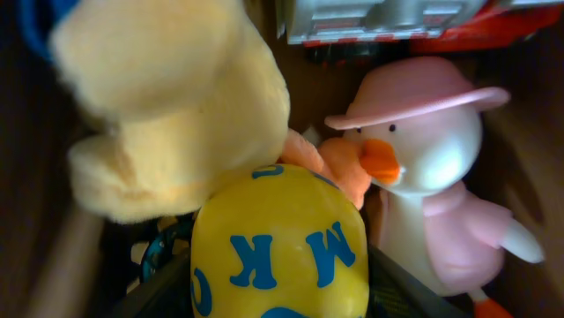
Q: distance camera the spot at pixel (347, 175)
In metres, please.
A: 0.113
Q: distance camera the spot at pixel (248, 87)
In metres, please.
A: 0.078
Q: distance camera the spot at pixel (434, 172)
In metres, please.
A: 0.106
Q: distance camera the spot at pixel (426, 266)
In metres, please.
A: 0.122
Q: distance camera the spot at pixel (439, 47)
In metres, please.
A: 0.104
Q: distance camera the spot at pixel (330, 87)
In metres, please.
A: 0.135
